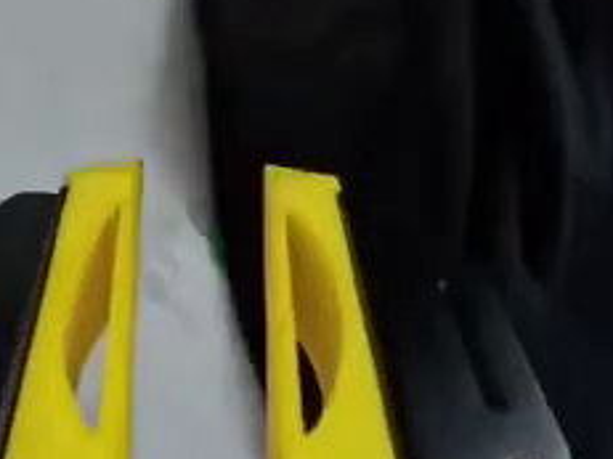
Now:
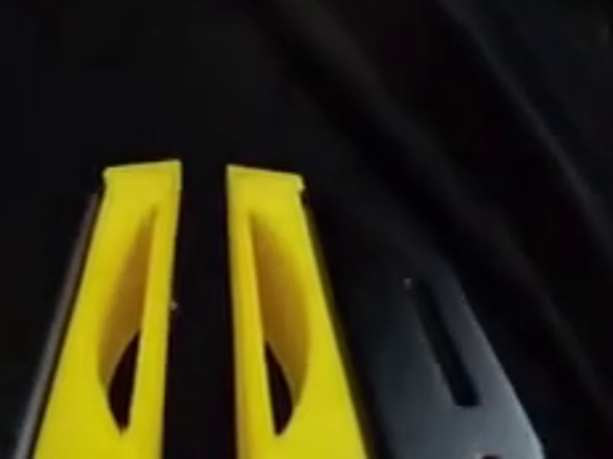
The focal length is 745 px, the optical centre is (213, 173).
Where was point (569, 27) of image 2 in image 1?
out of view
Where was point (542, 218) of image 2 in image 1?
out of view
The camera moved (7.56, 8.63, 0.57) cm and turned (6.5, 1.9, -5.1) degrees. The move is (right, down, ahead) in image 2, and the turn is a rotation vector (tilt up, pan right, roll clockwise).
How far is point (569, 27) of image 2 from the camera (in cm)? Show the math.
Same point in image 1: out of view, so can't triangulate
Estimated depth ≈ 45.5 cm
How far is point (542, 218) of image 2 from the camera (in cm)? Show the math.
Same point in image 1: out of view, so can't triangulate
Estimated depth ≈ 38.6 cm
